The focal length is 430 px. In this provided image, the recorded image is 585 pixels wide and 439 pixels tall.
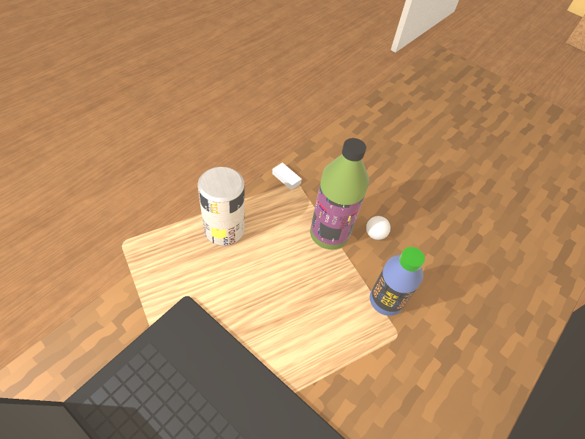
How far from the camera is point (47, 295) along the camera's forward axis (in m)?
1.370

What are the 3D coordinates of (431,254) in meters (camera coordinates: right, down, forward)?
(0.234, 0.058, 0.718)

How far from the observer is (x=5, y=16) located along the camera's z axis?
2.222 meters

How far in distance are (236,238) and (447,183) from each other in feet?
1.373

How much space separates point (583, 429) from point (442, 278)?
44.0cm

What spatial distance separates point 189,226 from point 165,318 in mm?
166

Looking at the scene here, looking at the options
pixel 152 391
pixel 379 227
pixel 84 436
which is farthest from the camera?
pixel 379 227

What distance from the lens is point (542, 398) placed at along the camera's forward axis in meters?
1.065

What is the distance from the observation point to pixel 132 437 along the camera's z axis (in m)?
0.511

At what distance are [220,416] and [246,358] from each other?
78 millimetres

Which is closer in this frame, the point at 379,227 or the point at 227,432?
the point at 227,432

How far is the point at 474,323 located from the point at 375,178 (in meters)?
0.306

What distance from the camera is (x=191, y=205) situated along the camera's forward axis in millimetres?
1629

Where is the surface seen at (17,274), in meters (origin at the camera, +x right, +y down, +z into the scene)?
(-0.903, 0.181, 1.403)

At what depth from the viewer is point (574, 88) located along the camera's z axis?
2.311 meters

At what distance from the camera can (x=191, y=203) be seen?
1.633 m

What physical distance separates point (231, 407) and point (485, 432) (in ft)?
1.094

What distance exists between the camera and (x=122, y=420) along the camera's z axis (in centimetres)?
52.0

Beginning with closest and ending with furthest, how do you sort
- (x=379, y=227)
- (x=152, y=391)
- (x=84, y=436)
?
(x=84, y=436) < (x=152, y=391) < (x=379, y=227)

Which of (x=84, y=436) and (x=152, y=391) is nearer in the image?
(x=84, y=436)

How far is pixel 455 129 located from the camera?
2.981 feet

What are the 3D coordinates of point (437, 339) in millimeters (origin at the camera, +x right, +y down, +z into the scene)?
(214, 177, 630)

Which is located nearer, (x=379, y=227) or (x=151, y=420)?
(x=151, y=420)
